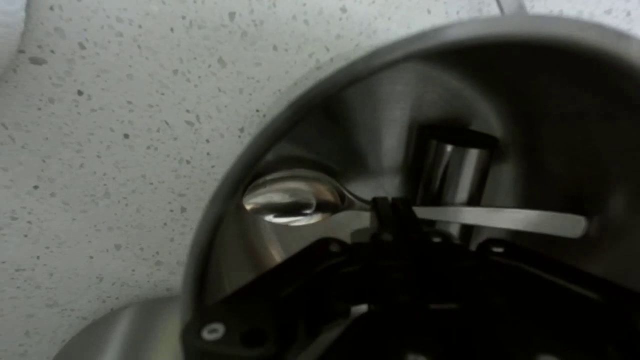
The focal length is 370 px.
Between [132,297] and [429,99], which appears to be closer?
[429,99]

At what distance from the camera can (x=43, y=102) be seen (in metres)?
0.17

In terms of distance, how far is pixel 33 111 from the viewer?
17.5cm

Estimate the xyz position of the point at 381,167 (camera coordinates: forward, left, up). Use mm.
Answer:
(202, -32, 8)

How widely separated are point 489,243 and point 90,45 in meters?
0.19

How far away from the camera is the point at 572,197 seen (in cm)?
18.6

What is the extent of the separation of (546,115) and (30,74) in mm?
244

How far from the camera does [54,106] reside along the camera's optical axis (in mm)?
175

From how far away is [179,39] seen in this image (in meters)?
0.17

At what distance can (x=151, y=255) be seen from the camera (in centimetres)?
21.0

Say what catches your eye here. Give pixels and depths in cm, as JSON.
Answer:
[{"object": "spoon", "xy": [295, 197], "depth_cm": 18.7}, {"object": "small shiny metal cylinder", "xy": [452, 165], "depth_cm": 17.6}]

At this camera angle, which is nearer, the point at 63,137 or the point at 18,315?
the point at 63,137

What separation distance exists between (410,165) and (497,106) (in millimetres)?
53

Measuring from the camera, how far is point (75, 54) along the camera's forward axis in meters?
0.17

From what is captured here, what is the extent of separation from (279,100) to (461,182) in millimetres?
98

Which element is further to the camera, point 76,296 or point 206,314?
point 76,296

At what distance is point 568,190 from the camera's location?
0.19 meters

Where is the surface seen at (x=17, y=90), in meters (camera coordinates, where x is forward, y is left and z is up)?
(0.171, 0.142, 0.042)
